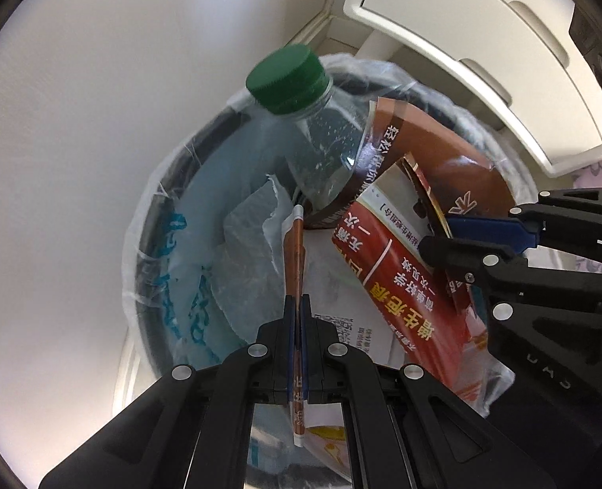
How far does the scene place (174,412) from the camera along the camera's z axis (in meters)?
0.046

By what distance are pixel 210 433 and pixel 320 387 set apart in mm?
36

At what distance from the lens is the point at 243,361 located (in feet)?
0.227

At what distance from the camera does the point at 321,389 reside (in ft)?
0.213

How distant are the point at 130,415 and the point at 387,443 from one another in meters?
0.066

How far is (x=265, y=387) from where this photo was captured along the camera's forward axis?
6.5 cm

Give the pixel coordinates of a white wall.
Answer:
[82, 182]

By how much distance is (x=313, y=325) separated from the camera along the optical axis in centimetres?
9.2

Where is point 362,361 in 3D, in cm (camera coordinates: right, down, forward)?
(2.0, 3.7, 7.0)

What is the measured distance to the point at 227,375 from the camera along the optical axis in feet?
0.204

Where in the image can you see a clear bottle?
(319, 143)

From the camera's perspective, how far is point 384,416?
48mm

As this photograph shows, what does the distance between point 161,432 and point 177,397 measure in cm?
1.4

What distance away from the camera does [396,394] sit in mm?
62

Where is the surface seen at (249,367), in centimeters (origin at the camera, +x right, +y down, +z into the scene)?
(-1.6, 3.8, 6.8)

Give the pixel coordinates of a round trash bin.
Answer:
(204, 151)
